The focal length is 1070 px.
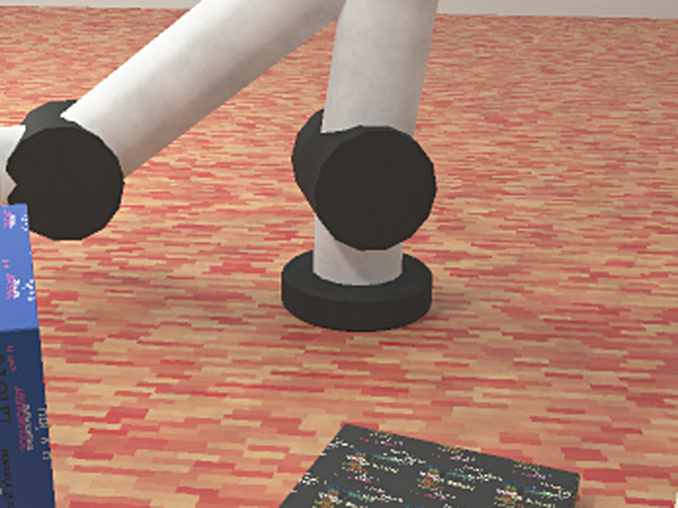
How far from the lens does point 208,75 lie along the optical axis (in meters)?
0.928

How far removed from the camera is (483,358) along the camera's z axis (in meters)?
0.912

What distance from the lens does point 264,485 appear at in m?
0.712

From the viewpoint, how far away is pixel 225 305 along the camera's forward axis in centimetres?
100.5

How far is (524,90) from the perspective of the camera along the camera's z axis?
199.3cm

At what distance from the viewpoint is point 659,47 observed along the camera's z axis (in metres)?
2.472

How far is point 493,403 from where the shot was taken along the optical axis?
2.741 ft

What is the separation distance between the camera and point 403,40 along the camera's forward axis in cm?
90.1

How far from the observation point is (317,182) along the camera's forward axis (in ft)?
2.980
